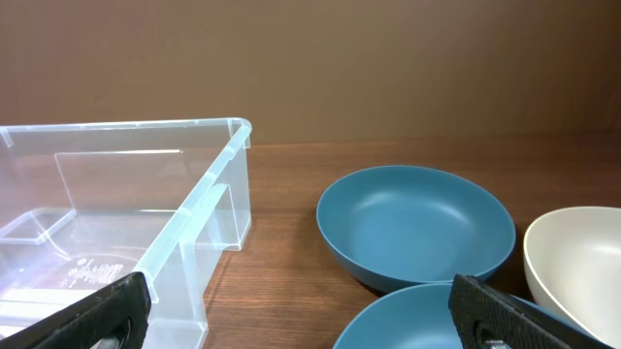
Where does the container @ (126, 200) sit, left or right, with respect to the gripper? left
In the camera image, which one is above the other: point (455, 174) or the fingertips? point (455, 174)
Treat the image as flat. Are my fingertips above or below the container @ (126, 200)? below
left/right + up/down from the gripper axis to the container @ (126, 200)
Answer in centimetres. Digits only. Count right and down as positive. [-26, 15]
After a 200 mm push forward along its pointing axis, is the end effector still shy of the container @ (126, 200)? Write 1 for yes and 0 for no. 1
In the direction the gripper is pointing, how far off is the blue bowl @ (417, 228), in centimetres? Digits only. 25
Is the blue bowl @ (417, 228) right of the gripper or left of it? right
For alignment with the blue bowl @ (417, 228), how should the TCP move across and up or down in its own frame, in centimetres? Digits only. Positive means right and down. [13, 15]
